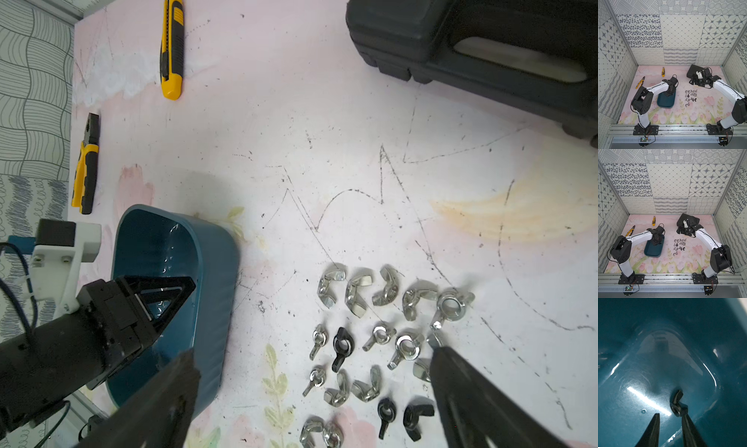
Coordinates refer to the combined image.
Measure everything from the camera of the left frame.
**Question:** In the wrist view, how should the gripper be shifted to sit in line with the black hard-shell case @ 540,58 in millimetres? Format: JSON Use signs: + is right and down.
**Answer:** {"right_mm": 160, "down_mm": -104}

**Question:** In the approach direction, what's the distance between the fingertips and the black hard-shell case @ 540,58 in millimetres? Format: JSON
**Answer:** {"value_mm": 145}

